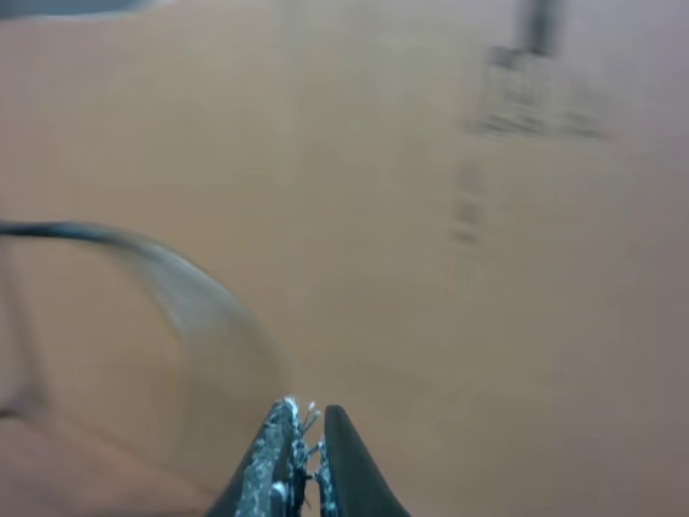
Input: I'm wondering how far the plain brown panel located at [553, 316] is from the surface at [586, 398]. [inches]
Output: 3.4 inches
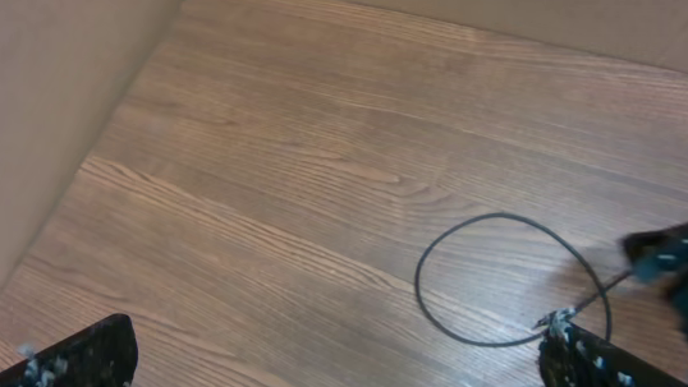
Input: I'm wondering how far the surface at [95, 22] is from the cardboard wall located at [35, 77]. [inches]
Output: 4.7 inches
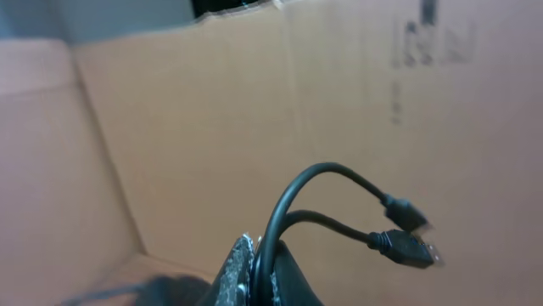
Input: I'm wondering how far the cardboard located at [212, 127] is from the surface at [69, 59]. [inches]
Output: 23.0 inches
